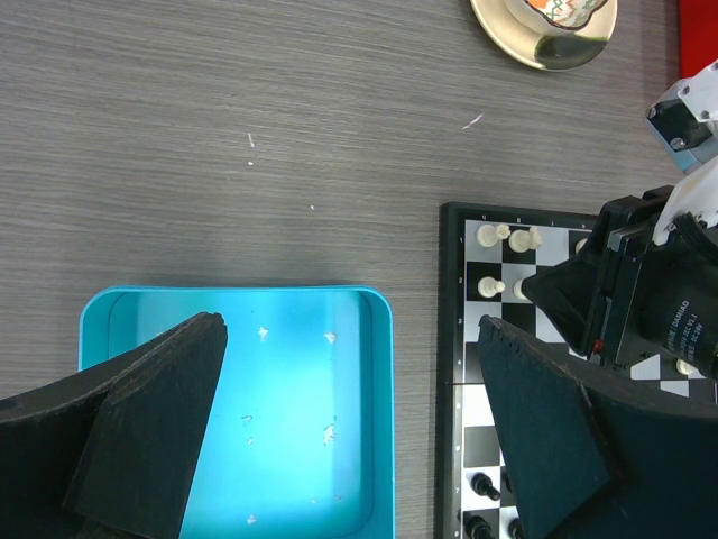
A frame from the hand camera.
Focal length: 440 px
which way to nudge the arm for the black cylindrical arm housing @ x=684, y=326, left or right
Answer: right
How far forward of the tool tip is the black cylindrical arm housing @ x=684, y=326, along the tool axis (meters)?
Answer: 0.031 m
